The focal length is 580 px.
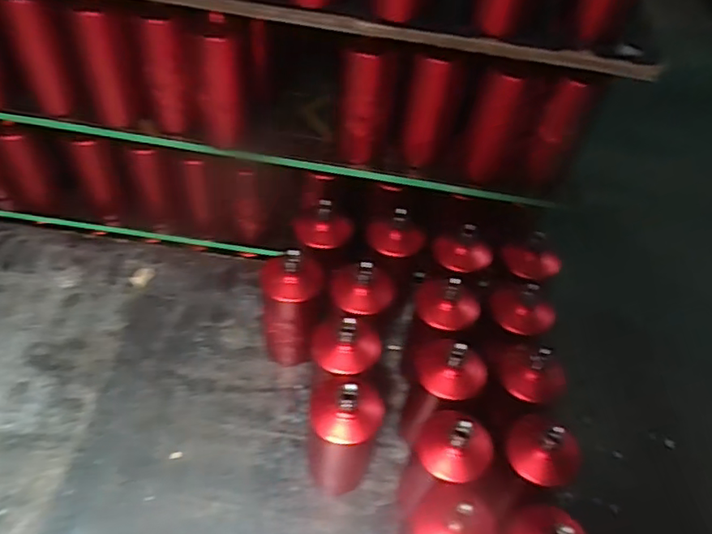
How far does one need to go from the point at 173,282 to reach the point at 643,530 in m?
1.266

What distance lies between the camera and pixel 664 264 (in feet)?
4.978

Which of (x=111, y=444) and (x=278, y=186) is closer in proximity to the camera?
(x=111, y=444)

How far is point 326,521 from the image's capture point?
73.5 cm

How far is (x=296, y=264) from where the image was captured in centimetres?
75.2

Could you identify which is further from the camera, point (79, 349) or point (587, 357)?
point (587, 357)

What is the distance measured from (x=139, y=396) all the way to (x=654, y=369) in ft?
5.180

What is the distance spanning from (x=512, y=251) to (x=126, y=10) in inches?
23.64

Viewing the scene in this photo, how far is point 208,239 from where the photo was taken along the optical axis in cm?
104.7

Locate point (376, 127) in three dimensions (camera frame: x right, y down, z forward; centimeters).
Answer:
(2.9, -19.7, 81.6)

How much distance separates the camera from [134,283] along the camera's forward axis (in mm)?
947

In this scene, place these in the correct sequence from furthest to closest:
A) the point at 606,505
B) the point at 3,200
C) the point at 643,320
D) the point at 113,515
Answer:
the point at 643,320 > the point at 606,505 > the point at 3,200 > the point at 113,515

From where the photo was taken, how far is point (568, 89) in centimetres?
71.4

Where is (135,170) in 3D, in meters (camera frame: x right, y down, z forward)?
(-0.359, -0.157, 0.941)

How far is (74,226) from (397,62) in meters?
0.672

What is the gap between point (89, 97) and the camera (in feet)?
2.757

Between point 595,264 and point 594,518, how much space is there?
0.699 m

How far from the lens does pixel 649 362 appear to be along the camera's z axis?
69.73 inches

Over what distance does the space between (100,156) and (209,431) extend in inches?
18.62

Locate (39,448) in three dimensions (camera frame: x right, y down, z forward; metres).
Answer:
(-0.420, 0.240, 0.766)

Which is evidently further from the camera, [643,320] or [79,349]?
[643,320]

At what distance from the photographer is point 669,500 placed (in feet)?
4.658

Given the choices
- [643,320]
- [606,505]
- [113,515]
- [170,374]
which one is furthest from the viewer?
[643,320]
